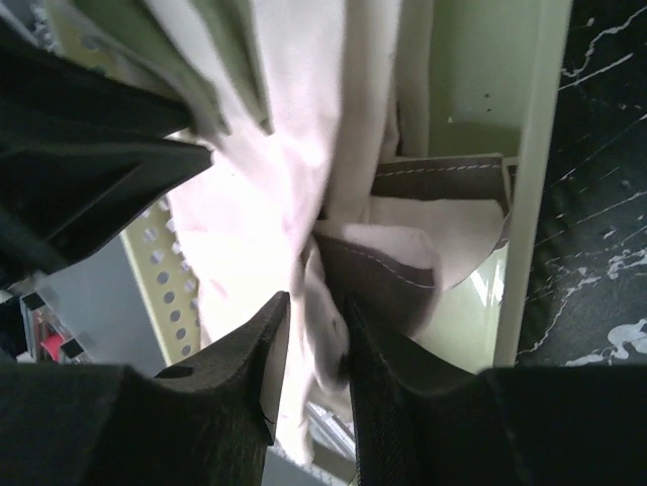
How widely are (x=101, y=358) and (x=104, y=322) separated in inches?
4.98

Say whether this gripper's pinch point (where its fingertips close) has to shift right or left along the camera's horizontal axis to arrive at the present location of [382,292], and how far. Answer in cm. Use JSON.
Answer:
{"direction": "right", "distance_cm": 2.3}

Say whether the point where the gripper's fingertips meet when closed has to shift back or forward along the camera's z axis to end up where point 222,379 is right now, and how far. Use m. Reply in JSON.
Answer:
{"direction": "back", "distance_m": 0.082}

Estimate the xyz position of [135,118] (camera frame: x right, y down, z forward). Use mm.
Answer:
(-87, -59, 181)

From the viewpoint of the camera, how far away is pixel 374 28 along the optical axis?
0.12m

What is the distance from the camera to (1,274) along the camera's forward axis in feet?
0.48

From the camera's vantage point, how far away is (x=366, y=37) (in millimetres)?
126

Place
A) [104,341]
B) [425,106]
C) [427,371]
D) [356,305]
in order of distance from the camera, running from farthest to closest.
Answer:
[104,341] > [425,106] > [356,305] > [427,371]

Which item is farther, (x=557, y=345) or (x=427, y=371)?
(x=557, y=345)

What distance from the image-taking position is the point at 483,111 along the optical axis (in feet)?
0.54

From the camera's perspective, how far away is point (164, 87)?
0.19 meters

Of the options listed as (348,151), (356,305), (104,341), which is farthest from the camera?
(104,341)

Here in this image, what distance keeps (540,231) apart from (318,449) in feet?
0.55

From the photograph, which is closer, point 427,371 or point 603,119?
point 427,371

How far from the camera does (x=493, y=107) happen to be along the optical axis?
16.2 centimetres

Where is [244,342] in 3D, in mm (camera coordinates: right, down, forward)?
(-19, 22, 92)

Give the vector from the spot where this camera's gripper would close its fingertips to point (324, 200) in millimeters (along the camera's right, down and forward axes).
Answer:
(2, -37, 3)

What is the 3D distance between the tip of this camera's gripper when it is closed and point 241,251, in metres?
0.08

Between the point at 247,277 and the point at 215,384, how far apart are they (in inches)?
6.34

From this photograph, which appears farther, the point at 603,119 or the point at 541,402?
the point at 603,119

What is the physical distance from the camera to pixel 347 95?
13.5 cm

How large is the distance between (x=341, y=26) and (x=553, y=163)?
4.08 inches

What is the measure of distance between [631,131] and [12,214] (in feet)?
0.72

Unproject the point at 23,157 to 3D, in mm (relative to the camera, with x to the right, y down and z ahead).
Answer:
(-99, -30, 129)

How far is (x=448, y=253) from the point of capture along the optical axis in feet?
0.51

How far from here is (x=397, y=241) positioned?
5.08 inches

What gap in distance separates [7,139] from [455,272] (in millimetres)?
154
